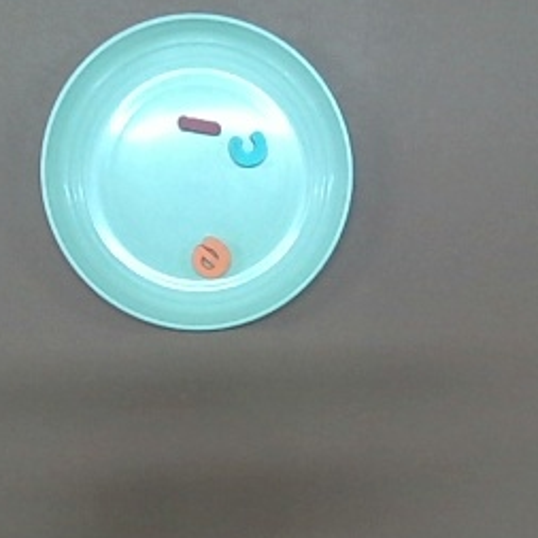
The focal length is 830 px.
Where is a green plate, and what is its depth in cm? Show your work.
Pixel: (120, 186)
Edge pixels: (196, 15), (196, 330)
Apparent span = 330 − 15 = 315 px
Physical span ≈ 19.7 cm
Depth = focal length × physical span / apparent span = 830 × 19.7 / 315 = 51.9 cm
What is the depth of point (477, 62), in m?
0.540
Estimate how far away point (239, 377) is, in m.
0.568
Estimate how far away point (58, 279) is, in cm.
55.2
